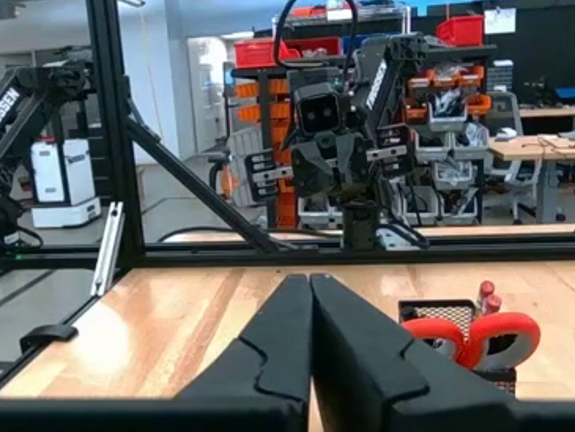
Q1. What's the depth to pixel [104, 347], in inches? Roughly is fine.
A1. ~22 in

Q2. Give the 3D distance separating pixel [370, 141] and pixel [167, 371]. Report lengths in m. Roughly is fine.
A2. ~0.33 m

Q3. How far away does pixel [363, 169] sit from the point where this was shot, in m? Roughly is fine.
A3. ~0.58 m

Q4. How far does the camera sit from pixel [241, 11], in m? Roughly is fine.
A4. ~4.89 m

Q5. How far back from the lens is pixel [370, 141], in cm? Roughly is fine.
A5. ~59 cm

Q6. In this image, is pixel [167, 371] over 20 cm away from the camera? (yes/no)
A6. Yes

